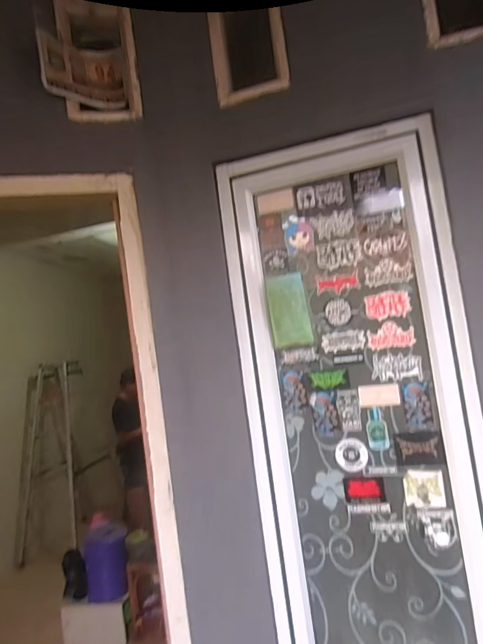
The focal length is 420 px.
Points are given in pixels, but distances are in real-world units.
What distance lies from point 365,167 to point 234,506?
0.85 metres

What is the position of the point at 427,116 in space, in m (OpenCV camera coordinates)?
(0.411, -0.454, 0.927)

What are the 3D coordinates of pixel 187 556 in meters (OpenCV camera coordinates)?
(-0.130, 0.562, 1.006)

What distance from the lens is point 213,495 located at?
1.00 metres

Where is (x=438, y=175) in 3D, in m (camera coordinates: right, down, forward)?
(0.431, -0.320, 0.916)

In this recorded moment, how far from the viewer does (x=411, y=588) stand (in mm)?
922

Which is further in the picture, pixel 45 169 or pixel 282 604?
pixel 45 169

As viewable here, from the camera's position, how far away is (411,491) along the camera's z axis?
925mm

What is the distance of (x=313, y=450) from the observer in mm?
988

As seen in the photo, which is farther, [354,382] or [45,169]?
[45,169]

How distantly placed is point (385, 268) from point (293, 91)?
481mm

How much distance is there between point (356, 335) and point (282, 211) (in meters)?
0.35

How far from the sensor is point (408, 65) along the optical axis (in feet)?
3.08

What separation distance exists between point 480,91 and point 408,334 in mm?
543

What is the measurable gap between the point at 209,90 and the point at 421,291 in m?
0.72

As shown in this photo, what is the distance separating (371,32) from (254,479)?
1.07 metres

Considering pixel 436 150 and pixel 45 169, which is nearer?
pixel 436 150

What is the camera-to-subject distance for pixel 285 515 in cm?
98.9

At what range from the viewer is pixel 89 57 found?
42.60 inches

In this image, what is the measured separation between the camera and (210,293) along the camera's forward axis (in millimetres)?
1039

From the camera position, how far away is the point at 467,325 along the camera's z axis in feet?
2.93
